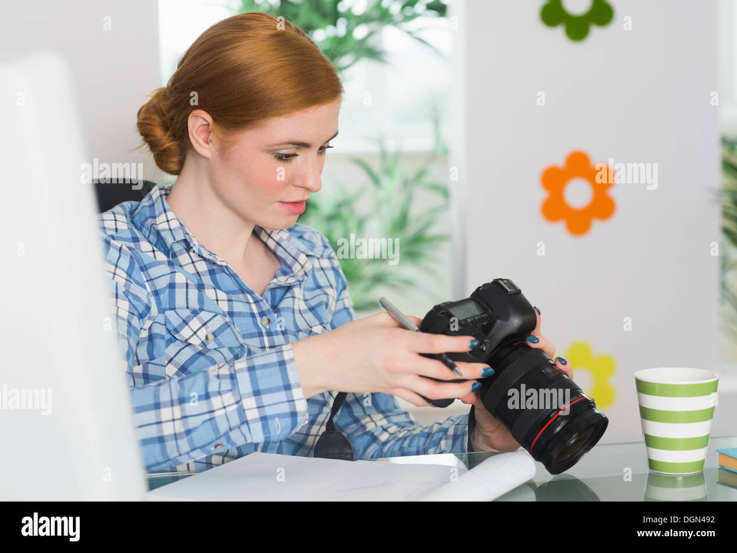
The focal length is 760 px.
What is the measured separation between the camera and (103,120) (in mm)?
1521

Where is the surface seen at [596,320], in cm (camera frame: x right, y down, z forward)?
(65, 12, 217)

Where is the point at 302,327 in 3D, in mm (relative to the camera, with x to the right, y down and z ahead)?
(-107, 82, 1226)

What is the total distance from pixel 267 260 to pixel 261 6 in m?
1.40

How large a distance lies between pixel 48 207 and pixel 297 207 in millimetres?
685

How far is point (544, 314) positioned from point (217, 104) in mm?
1295

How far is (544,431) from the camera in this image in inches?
30.3

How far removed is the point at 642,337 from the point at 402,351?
1606 millimetres

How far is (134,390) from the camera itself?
0.88m

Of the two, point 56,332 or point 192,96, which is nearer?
point 56,332

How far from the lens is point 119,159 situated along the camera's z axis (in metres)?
1.52

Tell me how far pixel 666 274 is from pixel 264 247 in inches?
53.2

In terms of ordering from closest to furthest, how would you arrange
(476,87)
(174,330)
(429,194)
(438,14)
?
1. (174,330)
2. (476,87)
3. (438,14)
4. (429,194)

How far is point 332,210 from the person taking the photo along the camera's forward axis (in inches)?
102

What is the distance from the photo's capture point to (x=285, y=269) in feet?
4.20

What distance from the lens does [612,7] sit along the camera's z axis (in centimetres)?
211

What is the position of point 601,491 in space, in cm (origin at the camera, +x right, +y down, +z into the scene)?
(23, 21, 77)

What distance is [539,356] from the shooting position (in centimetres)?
81

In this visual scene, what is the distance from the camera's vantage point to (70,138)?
511mm

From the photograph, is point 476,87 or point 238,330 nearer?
point 238,330

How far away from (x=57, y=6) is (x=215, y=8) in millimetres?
1108
